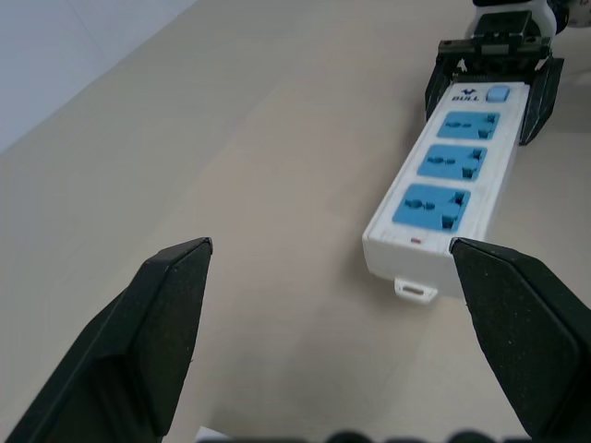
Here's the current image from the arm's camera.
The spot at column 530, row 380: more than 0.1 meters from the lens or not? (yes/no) no
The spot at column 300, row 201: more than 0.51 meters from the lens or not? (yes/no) no
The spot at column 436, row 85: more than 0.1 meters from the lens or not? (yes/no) yes
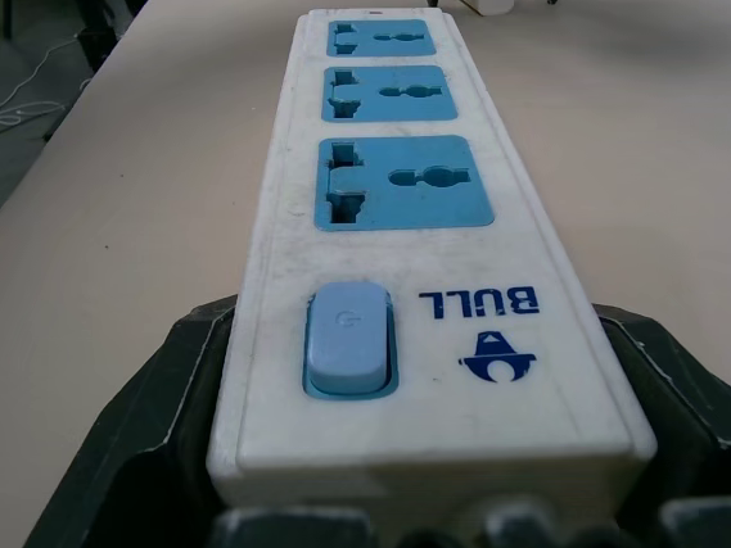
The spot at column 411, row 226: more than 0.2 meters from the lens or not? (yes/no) no
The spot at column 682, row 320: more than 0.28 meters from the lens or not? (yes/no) no
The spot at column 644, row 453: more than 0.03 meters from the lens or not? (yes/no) yes
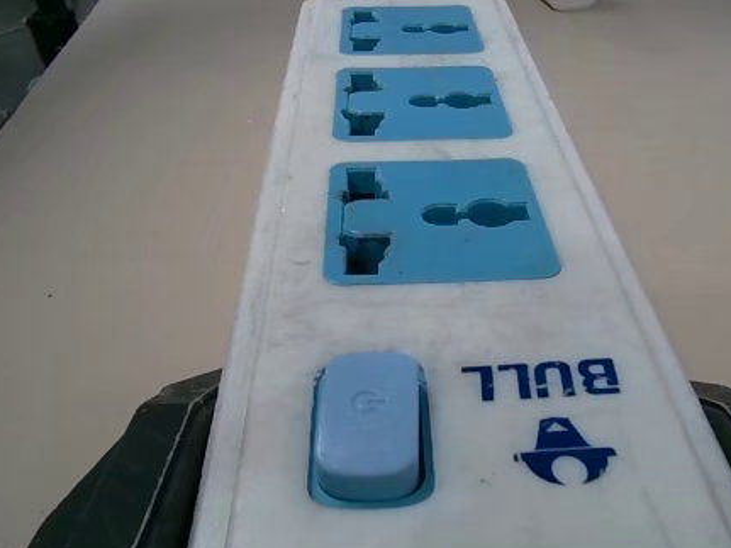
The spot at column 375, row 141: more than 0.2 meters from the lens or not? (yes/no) no
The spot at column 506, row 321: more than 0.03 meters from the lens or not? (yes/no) yes
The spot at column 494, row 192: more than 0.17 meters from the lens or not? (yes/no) no
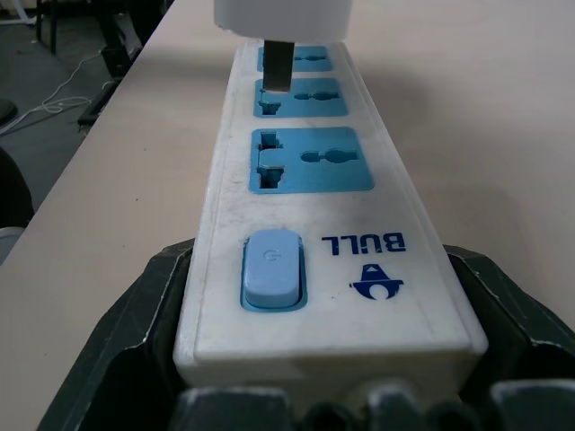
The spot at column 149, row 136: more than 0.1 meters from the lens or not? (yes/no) yes
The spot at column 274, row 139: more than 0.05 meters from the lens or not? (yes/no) yes
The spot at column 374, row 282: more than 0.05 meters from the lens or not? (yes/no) yes
